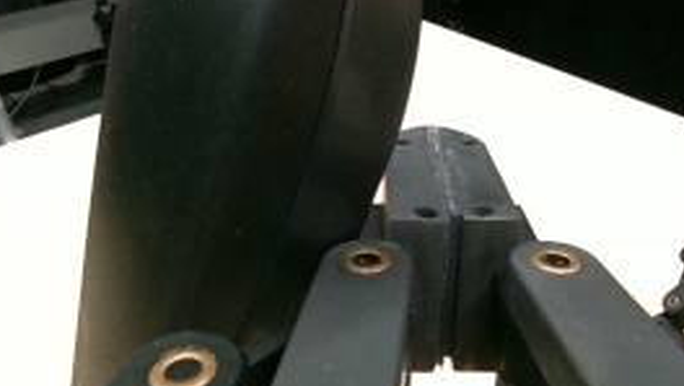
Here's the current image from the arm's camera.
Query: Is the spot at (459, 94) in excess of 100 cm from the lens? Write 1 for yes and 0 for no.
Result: 0
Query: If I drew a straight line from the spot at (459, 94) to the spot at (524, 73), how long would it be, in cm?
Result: 8.0 cm
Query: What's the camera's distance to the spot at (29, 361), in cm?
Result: 31.5 cm
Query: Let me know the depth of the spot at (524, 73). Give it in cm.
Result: 54.0 cm
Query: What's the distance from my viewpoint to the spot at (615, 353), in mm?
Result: 57 mm
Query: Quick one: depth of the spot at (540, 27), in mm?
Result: 1165 mm
